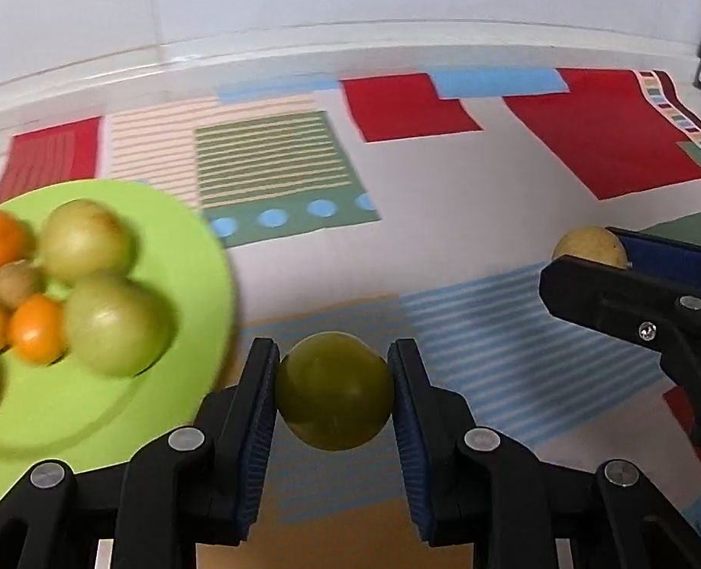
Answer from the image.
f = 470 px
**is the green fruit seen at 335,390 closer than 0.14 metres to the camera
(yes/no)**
Yes.

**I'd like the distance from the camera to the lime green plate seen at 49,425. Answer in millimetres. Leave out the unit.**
177

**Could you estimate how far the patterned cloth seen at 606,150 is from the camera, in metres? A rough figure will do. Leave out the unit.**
0.36

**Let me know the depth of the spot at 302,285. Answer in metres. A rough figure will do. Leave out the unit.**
0.25

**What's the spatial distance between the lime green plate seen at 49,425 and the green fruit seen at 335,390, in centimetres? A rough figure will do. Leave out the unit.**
16

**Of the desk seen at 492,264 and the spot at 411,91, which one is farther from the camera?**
spot at 411,91

